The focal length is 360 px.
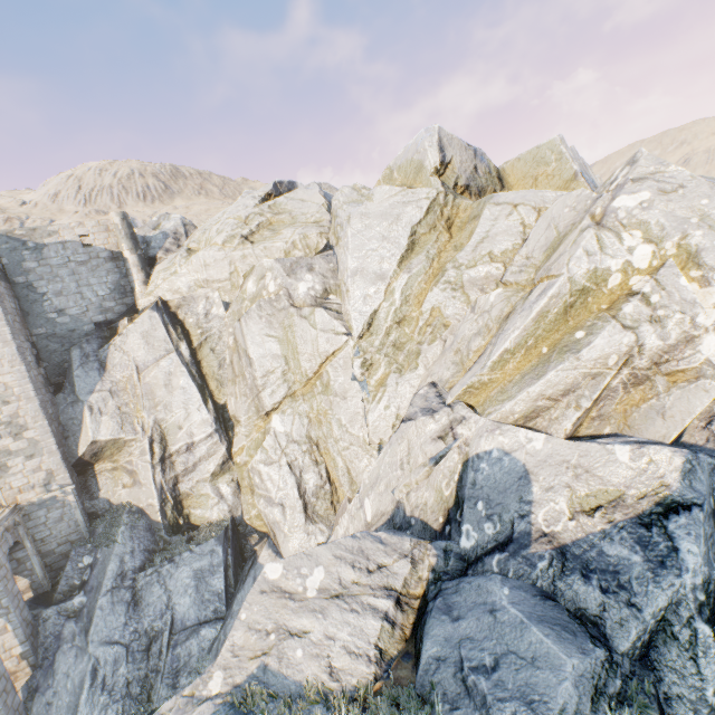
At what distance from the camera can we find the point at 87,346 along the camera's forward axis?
2156cm

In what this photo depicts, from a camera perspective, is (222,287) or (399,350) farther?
(222,287)

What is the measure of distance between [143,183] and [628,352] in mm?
95227

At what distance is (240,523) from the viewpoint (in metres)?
18.2

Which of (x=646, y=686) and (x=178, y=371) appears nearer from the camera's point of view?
(x=646, y=686)

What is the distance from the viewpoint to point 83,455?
19.6 m

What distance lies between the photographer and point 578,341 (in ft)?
25.6

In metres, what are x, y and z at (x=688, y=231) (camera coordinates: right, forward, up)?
(6.89, 7.43, 2.61)

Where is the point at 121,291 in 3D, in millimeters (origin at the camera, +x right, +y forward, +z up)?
(-14912, 22562, 4195)

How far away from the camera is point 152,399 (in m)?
20.1

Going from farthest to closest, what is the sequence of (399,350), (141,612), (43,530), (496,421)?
1. (43,530)
2. (141,612)
3. (399,350)
4. (496,421)

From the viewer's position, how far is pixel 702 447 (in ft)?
20.5

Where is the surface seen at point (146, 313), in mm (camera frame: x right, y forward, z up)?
(-12462, 21156, 2611)

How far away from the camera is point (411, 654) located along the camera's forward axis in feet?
18.9

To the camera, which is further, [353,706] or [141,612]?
[141,612]

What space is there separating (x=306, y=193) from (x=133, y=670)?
2640cm

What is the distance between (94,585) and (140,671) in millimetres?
4675

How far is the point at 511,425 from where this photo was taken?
25.6 ft

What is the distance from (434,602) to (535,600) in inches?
65.9

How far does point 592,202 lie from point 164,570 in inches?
871

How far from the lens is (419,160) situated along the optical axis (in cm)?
1670

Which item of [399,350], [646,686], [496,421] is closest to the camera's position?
[646,686]

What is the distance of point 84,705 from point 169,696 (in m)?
3.23
